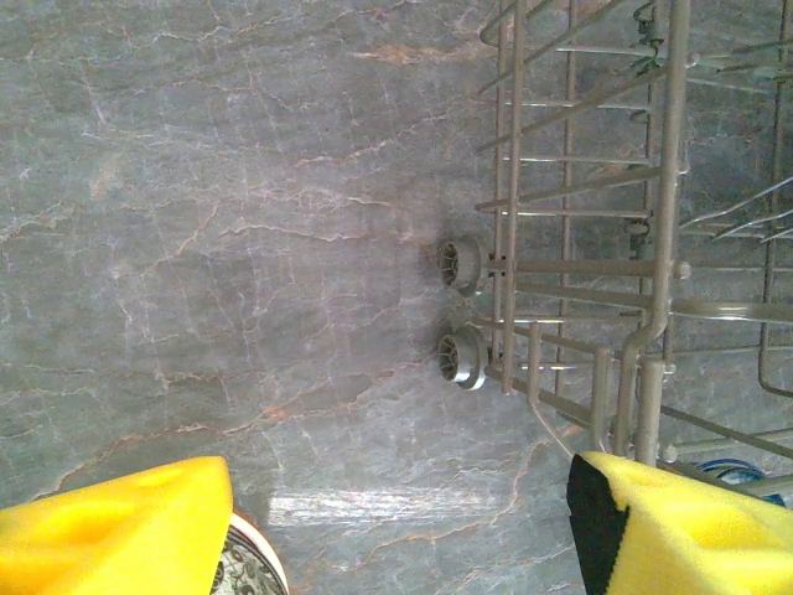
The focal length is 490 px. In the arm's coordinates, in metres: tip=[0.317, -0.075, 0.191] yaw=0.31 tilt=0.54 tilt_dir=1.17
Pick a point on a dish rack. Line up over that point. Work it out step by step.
Dish rack: pixel (610, 203)
Where the gripper would land: (279, 350)
Error right in the picture ~ 0.219 m
Error up in the picture ~ 0.083 m
Picture right, in the arm's axes = (cos(yaw), sin(yaw)) = (cos(0.31), sin(0.31)) = (0.952, 0.305)
Picture up, in the arm's axes = (-sin(yaw), cos(yaw)) = (-0.305, 0.952)
Move = error right * picture right + error up * picture up = 0.219 * (0.952, 0.305) + 0.083 * (-0.305, 0.952) = (0.183, 0.146) m
Goal = tip + move = (0.317, -0.075) + (0.183, 0.146) = (0.500, 0.071) m
Length of the move = sqrt(0.183**2 + 0.146**2) = 0.234 m
Lined up before moving (within 0.02 m)? 0.234 >= 0.02, so no
